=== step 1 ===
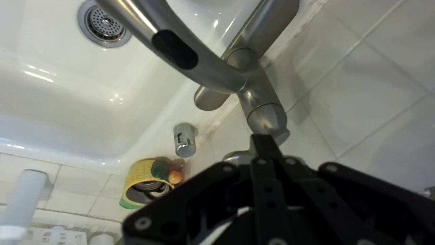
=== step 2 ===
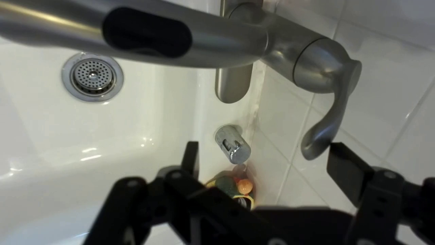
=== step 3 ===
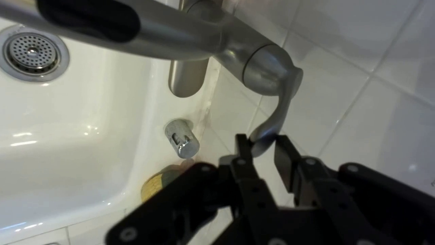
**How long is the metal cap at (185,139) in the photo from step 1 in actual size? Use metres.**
It comes to about 0.077 m.

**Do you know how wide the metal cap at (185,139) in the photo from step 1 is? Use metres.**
Somewhere near 0.043 m.

